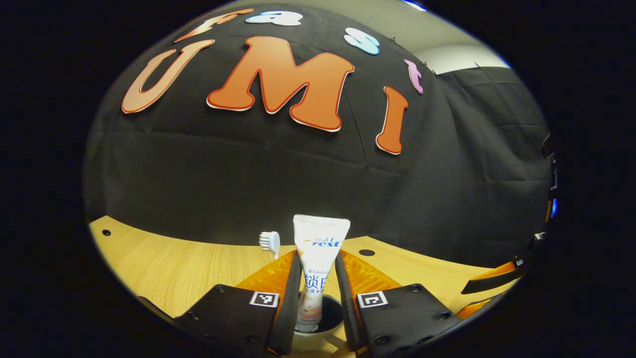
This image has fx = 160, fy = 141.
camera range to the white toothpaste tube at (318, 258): 0.110 m.
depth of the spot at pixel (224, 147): 0.326 m.
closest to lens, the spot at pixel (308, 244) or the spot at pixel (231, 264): The spot at pixel (308, 244).
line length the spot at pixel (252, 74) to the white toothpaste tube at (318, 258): 0.478 m.
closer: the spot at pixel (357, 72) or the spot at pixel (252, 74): The spot at pixel (252, 74).
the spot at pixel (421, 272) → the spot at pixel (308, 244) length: 0.391 m.
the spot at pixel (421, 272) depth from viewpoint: 0.288 m.
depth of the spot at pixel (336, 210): 0.497 m.
